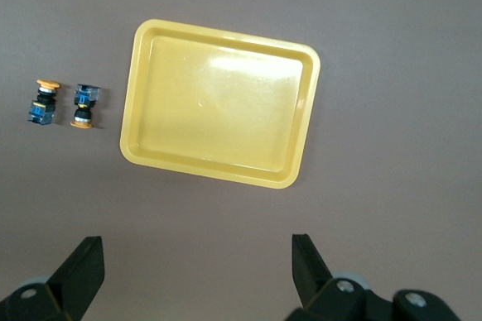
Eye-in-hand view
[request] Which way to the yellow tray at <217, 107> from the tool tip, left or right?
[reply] Right.
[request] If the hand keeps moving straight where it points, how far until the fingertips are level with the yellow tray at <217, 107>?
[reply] 17.6 in.
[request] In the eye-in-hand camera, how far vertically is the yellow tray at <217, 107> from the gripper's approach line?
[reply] 1.6 in up.
